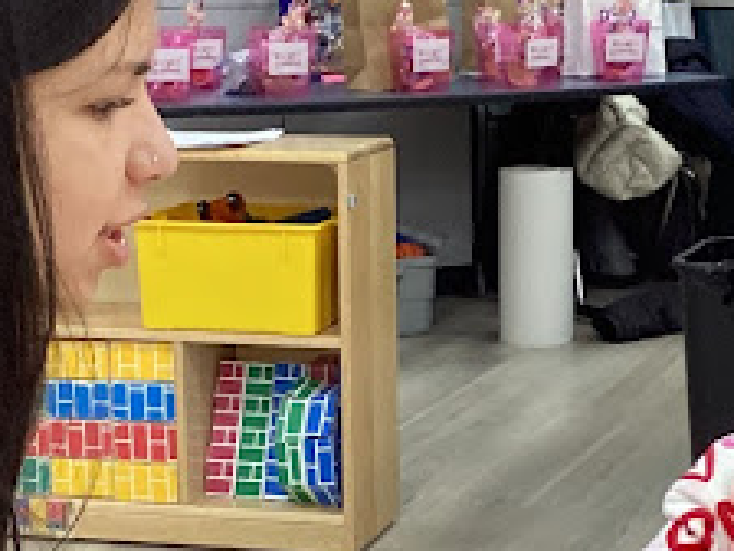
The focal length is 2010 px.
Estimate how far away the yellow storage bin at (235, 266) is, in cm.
365.0
